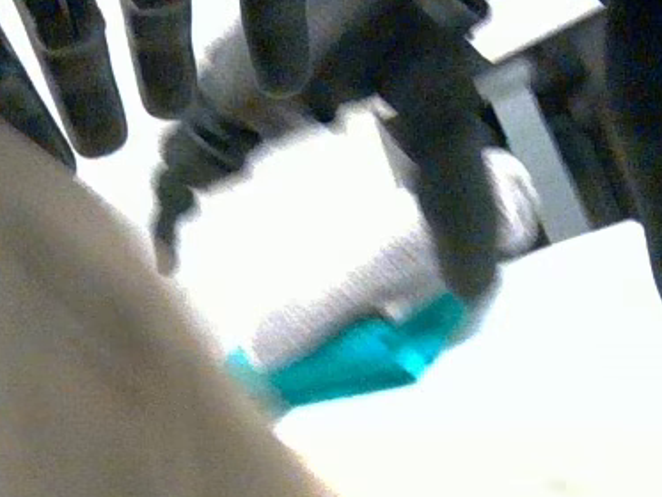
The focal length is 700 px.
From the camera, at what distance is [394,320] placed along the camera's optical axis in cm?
48.0

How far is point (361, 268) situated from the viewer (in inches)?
18.69

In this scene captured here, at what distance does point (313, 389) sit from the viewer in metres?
0.523

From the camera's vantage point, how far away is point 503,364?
1.465 feet

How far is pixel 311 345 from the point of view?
0.494m

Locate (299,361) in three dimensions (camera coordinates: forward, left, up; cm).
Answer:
(51.2, 2.4, -8.4)

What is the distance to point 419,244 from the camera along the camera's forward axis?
46.7 centimetres

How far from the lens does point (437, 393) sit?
451 millimetres

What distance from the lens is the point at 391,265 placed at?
1.541 ft

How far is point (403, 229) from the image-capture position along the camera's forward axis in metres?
0.471
